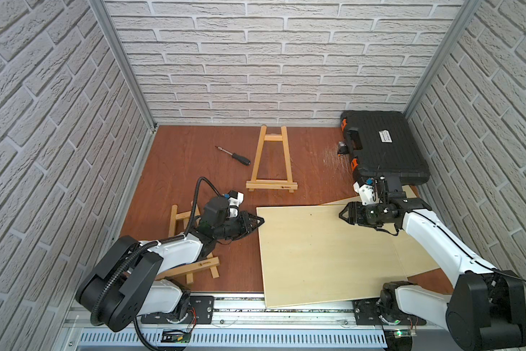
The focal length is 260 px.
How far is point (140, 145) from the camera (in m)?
1.19
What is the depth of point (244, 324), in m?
0.74
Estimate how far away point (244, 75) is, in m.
1.08
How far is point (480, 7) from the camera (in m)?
0.82
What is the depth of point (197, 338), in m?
0.71
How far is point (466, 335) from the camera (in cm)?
42.3
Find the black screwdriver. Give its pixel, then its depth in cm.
(243, 160), 109.0 cm
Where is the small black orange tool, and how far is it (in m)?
(342, 149), 1.131 m
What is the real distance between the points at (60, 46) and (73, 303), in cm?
73.1
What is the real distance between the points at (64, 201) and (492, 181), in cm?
122.3
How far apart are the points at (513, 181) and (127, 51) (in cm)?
129.8
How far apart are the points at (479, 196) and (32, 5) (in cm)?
132.0
